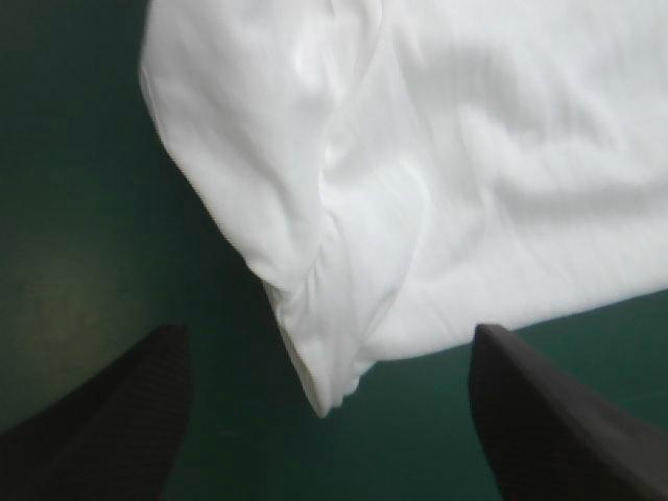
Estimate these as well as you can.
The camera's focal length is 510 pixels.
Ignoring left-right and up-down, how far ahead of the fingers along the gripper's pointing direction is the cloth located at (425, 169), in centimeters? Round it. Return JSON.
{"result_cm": 12}

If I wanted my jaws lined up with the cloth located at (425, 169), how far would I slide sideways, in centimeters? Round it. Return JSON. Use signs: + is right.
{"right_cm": 4}

